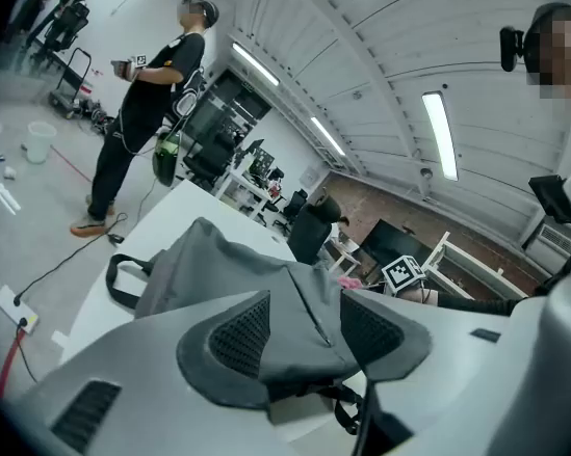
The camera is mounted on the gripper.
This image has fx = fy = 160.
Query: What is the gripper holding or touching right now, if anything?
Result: The jaws are open around part of the grey fabric bag, but it isn't clear whether they are touching it.
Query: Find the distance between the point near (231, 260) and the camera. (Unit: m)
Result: 0.31
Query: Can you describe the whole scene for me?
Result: This is a wide, tilted view of an indoor workspace with a white ceiling and long bright lights. A grey fabric bag lies on a white table in front of the gripper, and a person in dark clothes stands on the left. Desks, chairs and other equipment fill the background.
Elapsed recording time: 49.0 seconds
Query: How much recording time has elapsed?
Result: The elapsed recording time is 49.0 seconds.
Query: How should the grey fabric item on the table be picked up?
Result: Grip a fold or strap firmly, then lift slowly.
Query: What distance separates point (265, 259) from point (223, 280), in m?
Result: 0.13
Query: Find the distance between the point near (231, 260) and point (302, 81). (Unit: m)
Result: 3.83
